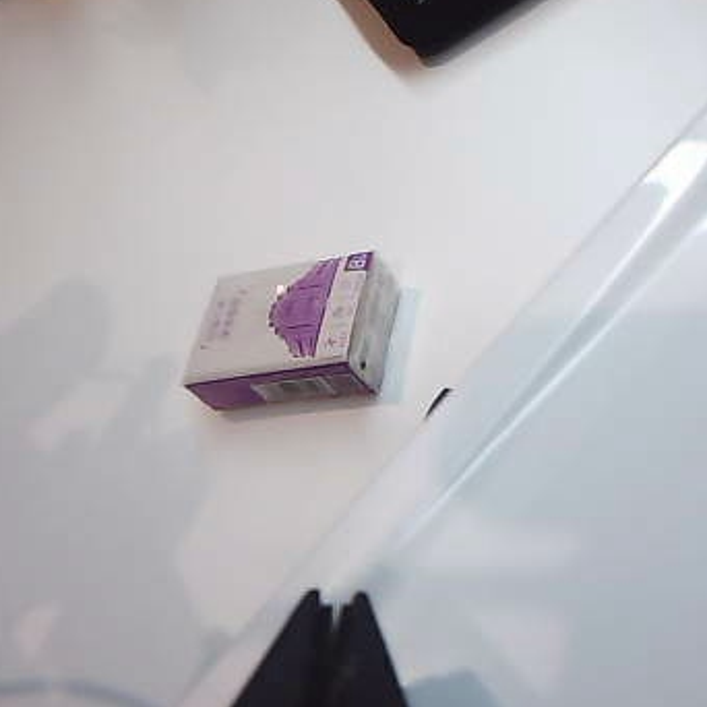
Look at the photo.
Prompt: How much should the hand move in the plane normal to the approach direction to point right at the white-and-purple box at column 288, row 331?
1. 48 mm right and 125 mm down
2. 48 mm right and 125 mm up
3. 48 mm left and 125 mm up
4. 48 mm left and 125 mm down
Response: 4.

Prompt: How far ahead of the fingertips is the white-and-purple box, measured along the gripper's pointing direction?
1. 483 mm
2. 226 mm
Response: 2.

